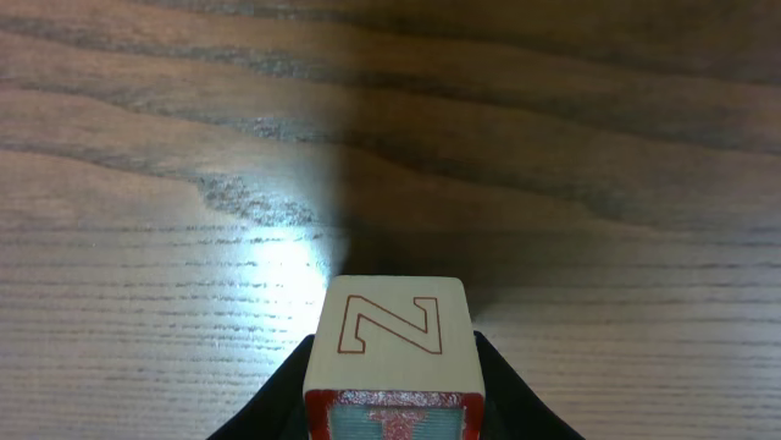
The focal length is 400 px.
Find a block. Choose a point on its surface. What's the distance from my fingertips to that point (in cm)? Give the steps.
Where the fingertips would meet: at (386, 364), depth ≈ 9.5 cm
Block: at (394, 389), depth ≈ 6.6 cm
Ahead = object depth - fingertip depth = 6.6 - 9.5 = -2.9 cm
Right of the fingertips ≈ 0.2 cm
Down from the fingertips ≈ -0.6 cm
Distance = sqrt(ahead^2 + right^2 + down^2) = sqrt((-2.9)^2 + 0.2^2 + (-0.6)^2) = 3.0 cm
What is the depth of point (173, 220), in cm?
9.8
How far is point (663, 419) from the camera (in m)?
0.116
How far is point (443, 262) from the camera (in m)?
0.100
